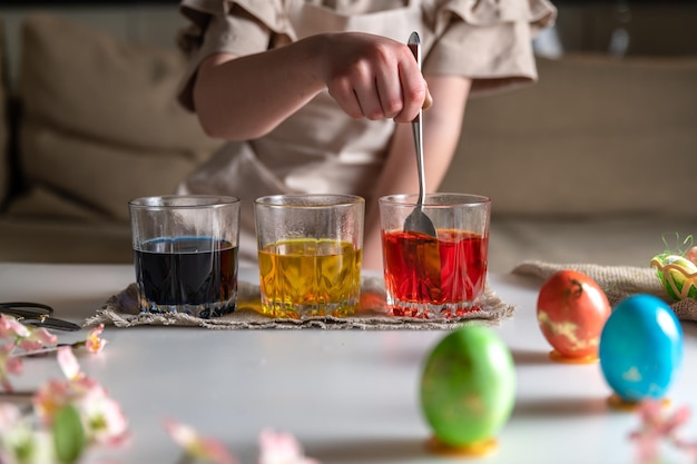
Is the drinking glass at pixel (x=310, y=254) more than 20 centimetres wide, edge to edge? No.
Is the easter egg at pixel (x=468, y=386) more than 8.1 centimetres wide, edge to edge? No.
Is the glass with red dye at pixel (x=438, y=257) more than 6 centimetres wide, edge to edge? Yes.
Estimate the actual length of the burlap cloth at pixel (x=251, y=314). 290 millimetres.
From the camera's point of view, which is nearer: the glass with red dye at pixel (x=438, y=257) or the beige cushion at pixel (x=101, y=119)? The glass with red dye.
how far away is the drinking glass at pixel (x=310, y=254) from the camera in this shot 901 millimetres.
